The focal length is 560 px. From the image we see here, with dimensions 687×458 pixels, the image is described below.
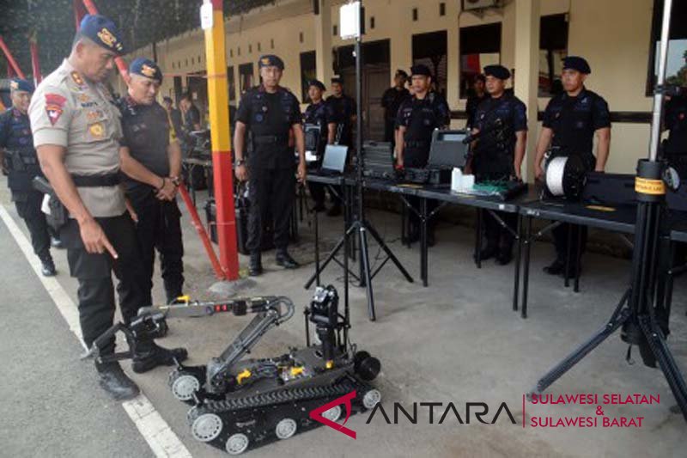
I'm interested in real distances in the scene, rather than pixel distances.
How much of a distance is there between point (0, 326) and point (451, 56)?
24.8 feet

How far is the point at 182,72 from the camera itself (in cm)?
2011

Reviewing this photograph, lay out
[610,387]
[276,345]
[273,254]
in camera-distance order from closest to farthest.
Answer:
1. [610,387]
2. [276,345]
3. [273,254]

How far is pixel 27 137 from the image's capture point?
17.5 ft

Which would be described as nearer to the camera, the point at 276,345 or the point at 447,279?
the point at 276,345

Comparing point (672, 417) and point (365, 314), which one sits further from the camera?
point (365, 314)

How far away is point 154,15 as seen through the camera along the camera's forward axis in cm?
1181

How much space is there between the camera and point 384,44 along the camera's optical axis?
35.2ft

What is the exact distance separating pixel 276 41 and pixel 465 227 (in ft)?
29.8

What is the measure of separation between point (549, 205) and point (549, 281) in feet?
4.10

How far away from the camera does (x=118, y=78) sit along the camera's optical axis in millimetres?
18719

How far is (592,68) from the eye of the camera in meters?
7.35

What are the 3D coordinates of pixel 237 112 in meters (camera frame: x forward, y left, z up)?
(4.99, 0.95, 1.04)

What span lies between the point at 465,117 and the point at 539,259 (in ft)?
14.5

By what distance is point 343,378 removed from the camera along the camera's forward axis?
9.00 feet

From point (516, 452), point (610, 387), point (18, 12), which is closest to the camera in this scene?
point (516, 452)

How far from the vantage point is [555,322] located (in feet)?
12.4

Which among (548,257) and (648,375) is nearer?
(648,375)

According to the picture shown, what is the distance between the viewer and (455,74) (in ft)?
30.2

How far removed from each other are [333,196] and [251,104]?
3.16m

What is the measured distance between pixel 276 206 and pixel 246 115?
871mm

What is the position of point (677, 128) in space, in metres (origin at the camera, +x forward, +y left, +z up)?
(5.18, -3.12, 0.94)

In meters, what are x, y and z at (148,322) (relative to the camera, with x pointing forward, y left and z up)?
(2.57, 0.90, -0.43)
